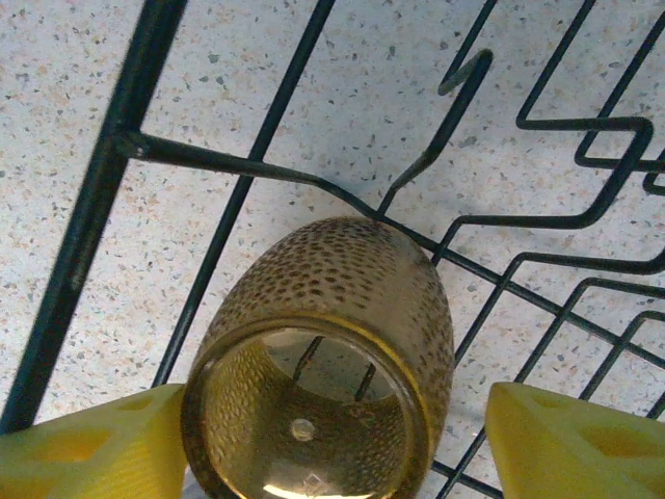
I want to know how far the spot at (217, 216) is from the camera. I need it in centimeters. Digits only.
17.7
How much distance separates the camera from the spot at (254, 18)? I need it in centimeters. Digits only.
16.1
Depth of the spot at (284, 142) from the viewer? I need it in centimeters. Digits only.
16.9
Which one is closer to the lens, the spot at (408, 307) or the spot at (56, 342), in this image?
spot at (56, 342)
